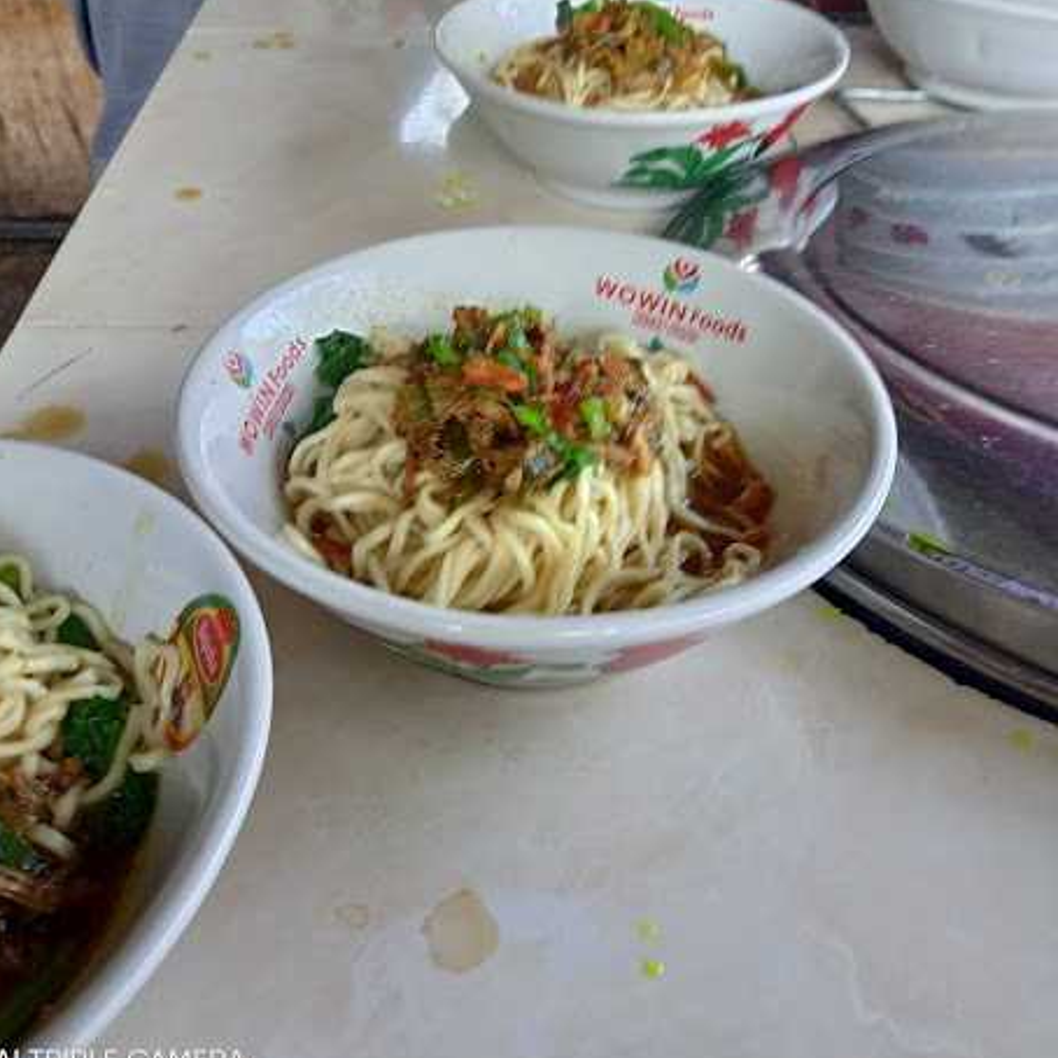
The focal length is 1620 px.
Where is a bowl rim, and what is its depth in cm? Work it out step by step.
Position in the image: (539, 625)
Edges: (182, 471), (875, 506)
Size in pixels = sqrt((875 - 182)^2 + (506 - 471)^2) = 694 px
True size ≈ 15.5 cm
Depth = focal length * true size / size in pixels = 1620 * 15.5 / 694 = 36.2 cm
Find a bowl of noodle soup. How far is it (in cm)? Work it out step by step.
Position in the image: (541, 467)
Edges: (178, 439), (891, 460)
Size in pixels = sqrt((891 - 178)^2 + (460 - 439)^2) = 713 px
True size ≈ 19.6 cm
Depth = focal length * true size / size in pixels = 1620 * 19.6 / 713 = 44.5 cm
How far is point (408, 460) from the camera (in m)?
0.451
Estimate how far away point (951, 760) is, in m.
0.404
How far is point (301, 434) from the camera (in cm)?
46.6
